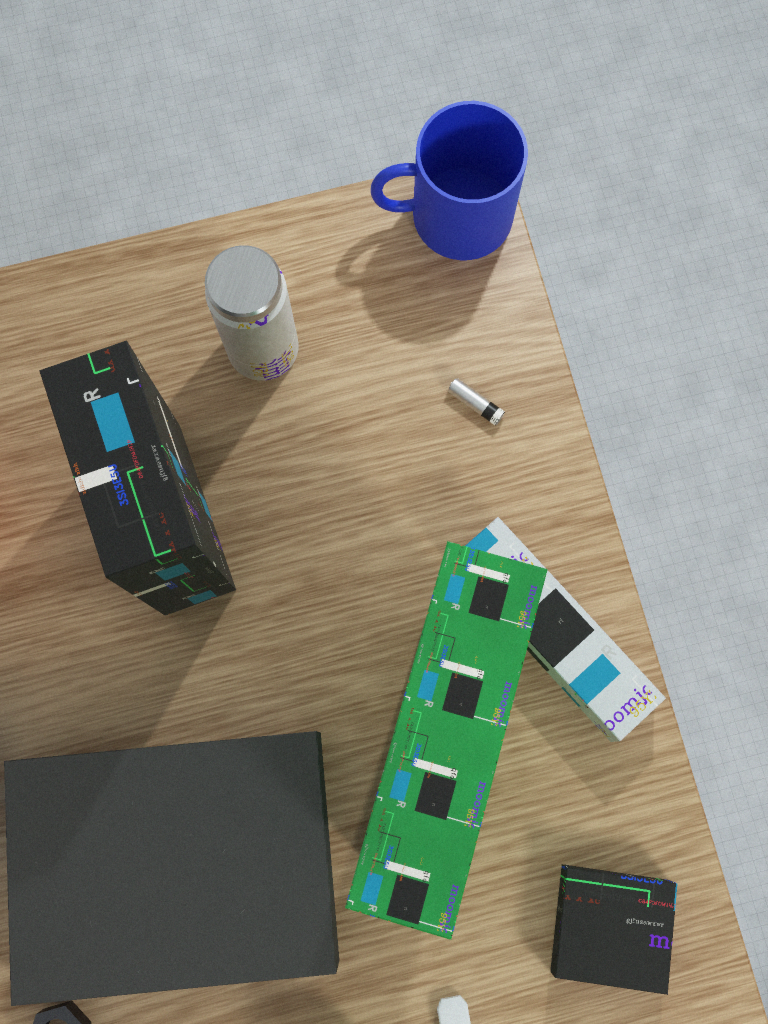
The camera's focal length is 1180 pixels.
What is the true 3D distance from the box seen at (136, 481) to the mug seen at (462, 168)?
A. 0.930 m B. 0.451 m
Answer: B.
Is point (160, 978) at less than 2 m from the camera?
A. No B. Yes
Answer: B.
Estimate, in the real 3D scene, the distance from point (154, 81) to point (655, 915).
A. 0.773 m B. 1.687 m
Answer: B.
